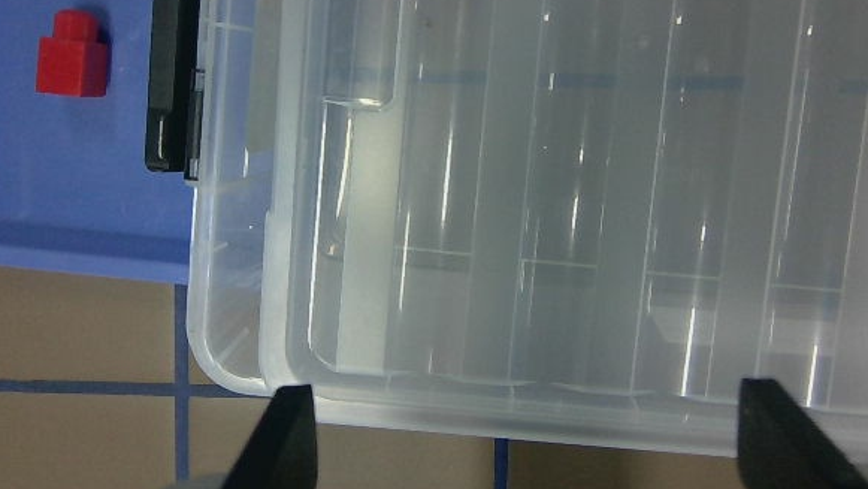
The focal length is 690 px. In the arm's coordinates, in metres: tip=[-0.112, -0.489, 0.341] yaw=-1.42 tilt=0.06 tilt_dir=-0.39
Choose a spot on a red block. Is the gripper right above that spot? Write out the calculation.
Red block: at (73, 59)
Where the gripper would land: (474, 200)
Offset right in the image ~ -0.263 m
Offset up in the image ~ 0.106 m
Image right, in the arm's axes = (cos(yaw), sin(yaw)) = (cos(-1.42), sin(-1.42)) = (0.150, -0.989)
Image up, in the arm's axes = (-sin(yaw), cos(yaw)) = (0.989, 0.150)
Move = offset right * image right + offset up * image up = -0.263 * (0.150, -0.989) + 0.106 * (0.989, 0.150) = (0.065, 0.276) m
Goal = tip + move = (-0.112, -0.489) + (0.065, 0.276) = (-0.047, -0.213) m
Distance to move = sqrt(0.065**2 + 0.276**2) = 0.284 m
Lined up (within 0.02 m)? 0.284 >= 0.02, so no
